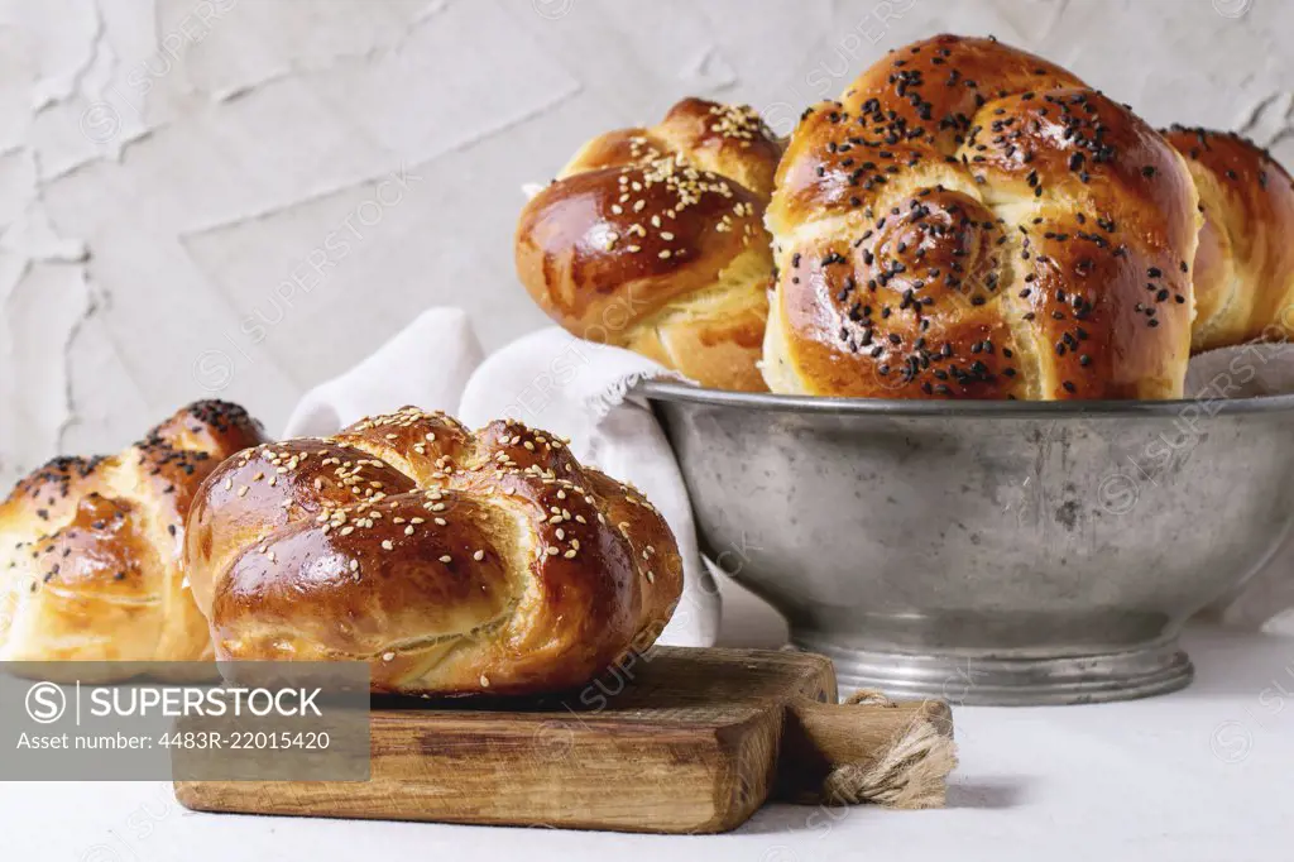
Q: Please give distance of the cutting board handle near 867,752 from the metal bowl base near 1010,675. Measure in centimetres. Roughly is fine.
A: about 13 centimetres
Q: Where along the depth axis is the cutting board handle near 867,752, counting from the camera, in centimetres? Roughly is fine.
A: about 65 centimetres
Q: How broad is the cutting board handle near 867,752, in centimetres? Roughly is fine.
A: about 3 centimetres
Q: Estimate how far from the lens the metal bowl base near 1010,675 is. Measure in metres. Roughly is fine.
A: about 0.77 metres
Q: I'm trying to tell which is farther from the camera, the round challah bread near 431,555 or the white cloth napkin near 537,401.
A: the white cloth napkin
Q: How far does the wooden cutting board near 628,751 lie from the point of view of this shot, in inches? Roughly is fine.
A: about 24 inches
